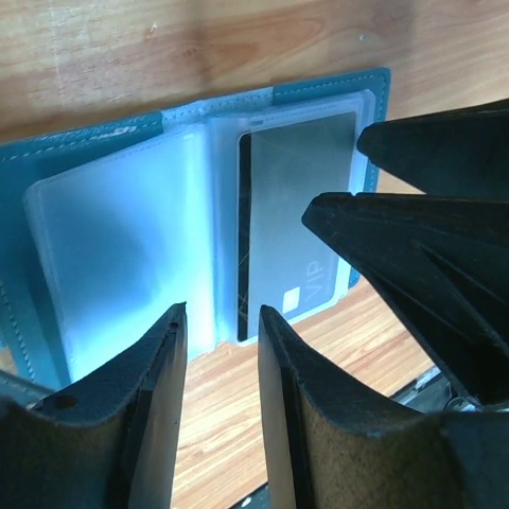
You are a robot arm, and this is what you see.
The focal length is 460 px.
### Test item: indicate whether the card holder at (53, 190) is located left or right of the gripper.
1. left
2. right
1

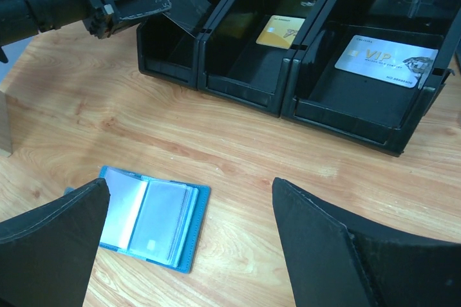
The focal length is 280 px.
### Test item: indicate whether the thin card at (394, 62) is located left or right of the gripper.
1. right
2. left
1

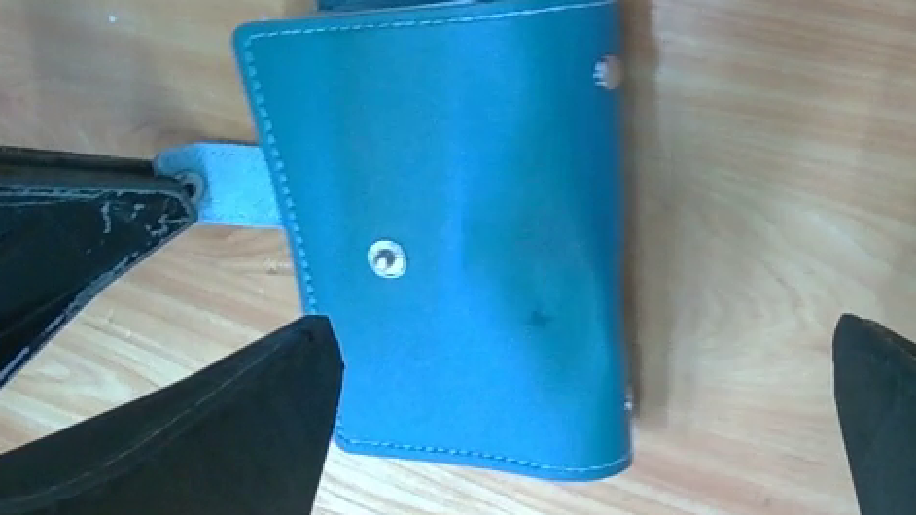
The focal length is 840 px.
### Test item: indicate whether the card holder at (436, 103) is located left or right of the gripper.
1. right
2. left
2

